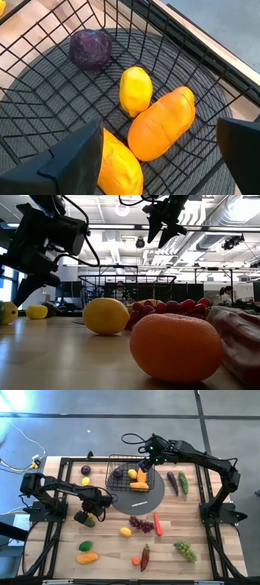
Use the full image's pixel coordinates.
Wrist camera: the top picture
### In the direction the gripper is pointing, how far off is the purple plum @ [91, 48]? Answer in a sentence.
The remaining forward travel before the fingers are even with the purple plum @ [91, 48] is 24.2 cm.

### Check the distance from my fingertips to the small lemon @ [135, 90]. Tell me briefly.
Distance from the fingertips to the small lemon @ [135, 90]: 21.4 cm.

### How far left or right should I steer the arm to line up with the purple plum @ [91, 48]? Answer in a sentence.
With respect to the gripper tips, the lateral displacement of the purple plum @ [91, 48] is 8.1 cm to the left.

